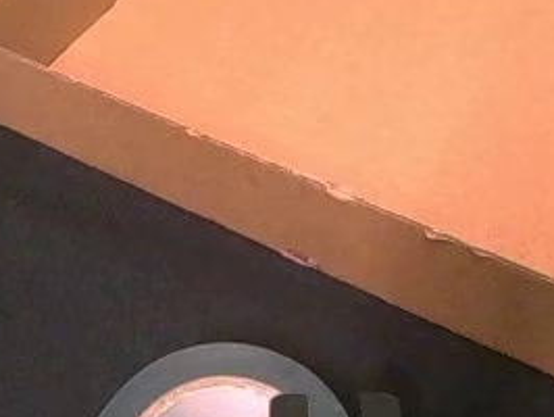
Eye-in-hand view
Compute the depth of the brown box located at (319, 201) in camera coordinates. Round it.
21 cm
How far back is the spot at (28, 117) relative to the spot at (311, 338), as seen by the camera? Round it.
4 cm
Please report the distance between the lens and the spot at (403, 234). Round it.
20 cm
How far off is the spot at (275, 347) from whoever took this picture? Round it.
22 cm
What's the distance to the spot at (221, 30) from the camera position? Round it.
29 cm
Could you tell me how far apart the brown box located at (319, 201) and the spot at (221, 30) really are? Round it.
11 cm
